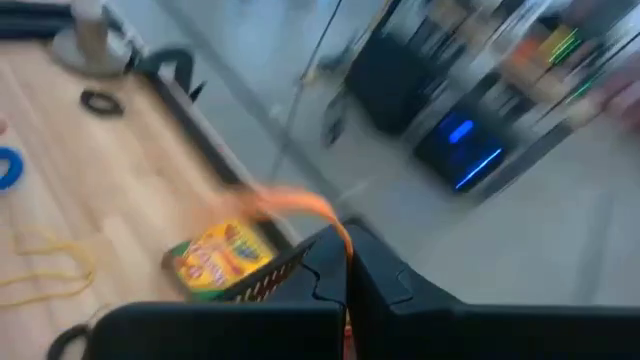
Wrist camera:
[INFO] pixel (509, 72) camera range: 218.8 cm
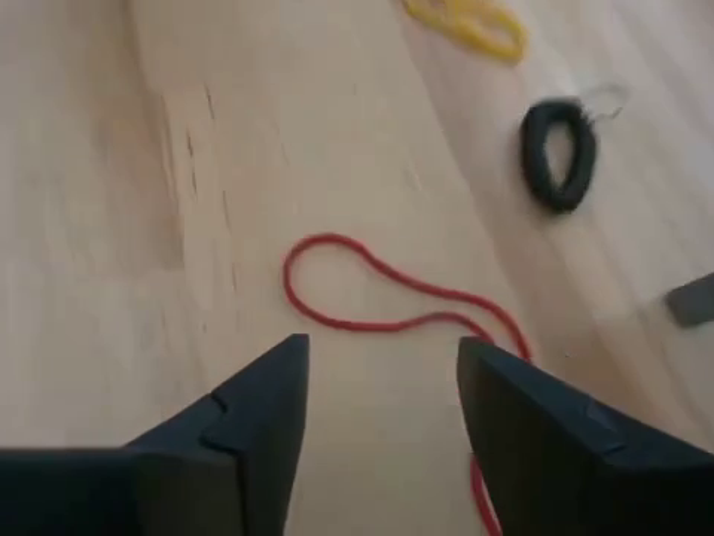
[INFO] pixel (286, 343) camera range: 9.9 cm
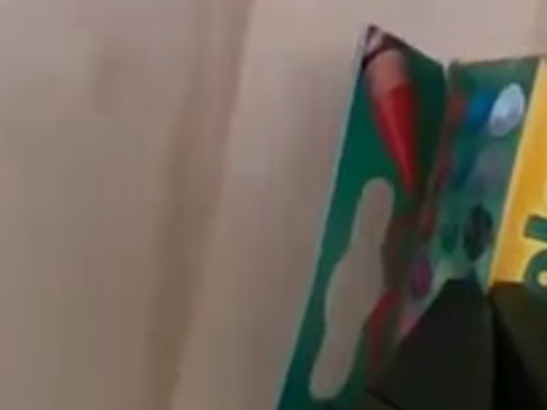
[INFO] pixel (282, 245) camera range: 13.0 cm
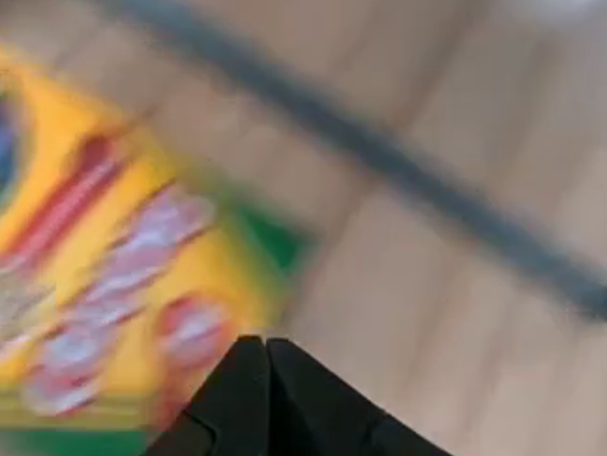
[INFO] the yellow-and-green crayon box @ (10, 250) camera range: 11.8 cm
